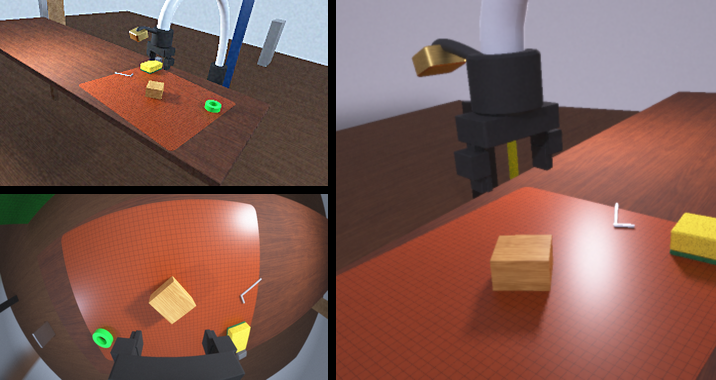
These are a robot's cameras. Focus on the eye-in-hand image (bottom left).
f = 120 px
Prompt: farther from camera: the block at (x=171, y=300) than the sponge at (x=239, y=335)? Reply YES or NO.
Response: NO

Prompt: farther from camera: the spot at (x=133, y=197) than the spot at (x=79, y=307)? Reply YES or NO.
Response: YES

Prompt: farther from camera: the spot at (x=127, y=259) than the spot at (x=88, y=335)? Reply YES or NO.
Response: NO

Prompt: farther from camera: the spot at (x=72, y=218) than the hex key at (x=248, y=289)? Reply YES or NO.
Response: YES

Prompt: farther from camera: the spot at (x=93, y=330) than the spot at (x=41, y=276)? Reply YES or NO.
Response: NO

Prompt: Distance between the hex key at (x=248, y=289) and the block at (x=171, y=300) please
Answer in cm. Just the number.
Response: 19.7

